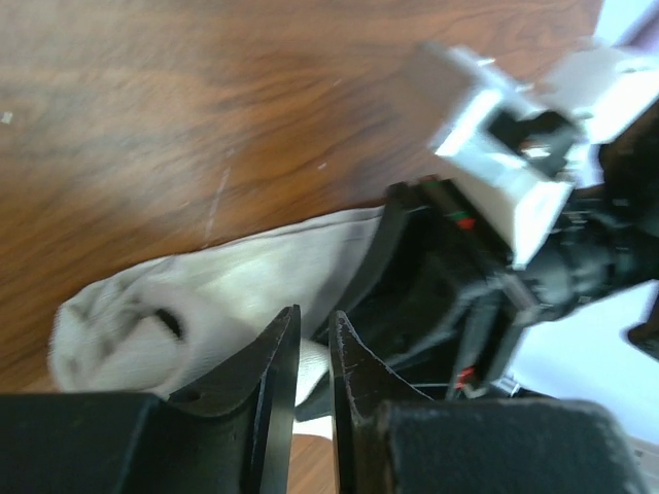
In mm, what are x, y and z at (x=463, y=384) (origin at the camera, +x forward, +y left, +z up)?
(188, -60, -63)

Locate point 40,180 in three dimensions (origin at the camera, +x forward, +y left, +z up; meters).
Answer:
(0.107, 0.080, 0.019)

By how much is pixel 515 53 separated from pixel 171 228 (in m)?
0.30

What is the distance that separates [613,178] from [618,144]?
0.01 metres

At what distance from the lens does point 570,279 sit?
17.5 centimetres

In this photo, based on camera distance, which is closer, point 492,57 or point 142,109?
point 142,109

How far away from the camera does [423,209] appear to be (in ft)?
0.56

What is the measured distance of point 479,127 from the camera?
0.374ft

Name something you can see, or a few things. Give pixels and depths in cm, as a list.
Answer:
- napkin (155,324): 14.0 cm

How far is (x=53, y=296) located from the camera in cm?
12.0

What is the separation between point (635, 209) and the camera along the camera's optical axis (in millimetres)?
164

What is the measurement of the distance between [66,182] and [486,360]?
0.17 metres

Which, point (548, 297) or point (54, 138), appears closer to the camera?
point (54, 138)

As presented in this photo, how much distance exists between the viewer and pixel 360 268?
0.20m

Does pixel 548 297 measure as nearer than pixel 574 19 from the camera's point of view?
Yes

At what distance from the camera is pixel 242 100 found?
14.5 cm

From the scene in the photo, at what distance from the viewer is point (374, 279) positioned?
0.620 feet

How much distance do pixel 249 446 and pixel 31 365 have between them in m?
0.10
